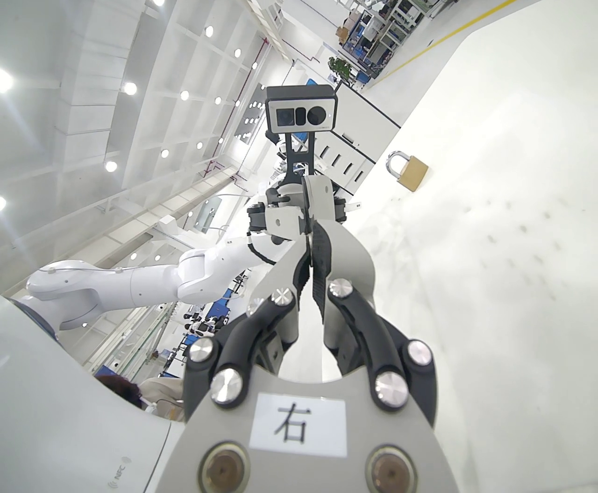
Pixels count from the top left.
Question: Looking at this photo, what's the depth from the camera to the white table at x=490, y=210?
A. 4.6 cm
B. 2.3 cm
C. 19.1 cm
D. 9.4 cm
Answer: C

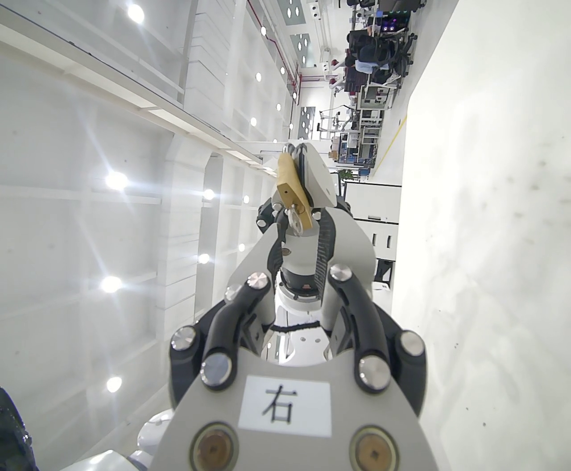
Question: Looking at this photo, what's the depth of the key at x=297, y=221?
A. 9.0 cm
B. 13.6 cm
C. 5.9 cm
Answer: B

